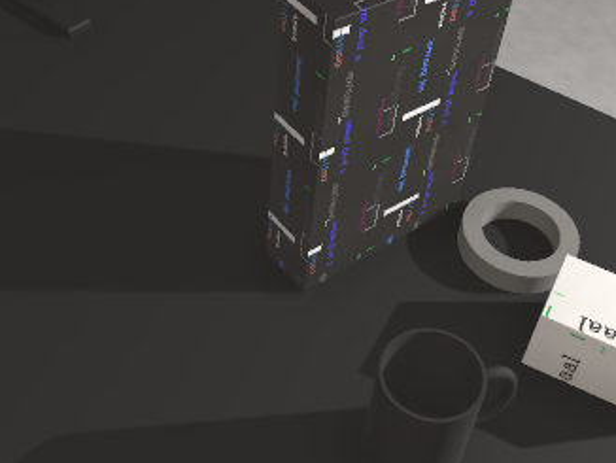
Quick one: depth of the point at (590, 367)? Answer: approximately 72.8 centimeters
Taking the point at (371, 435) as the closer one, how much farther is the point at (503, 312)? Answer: approximately 13.3 centimeters
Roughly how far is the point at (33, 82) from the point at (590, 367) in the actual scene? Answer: approximately 62.3 centimeters
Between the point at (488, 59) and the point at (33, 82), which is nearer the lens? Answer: the point at (488, 59)
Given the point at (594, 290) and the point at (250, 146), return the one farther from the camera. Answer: the point at (250, 146)
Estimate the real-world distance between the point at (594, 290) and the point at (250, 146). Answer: approximately 37.3 centimeters
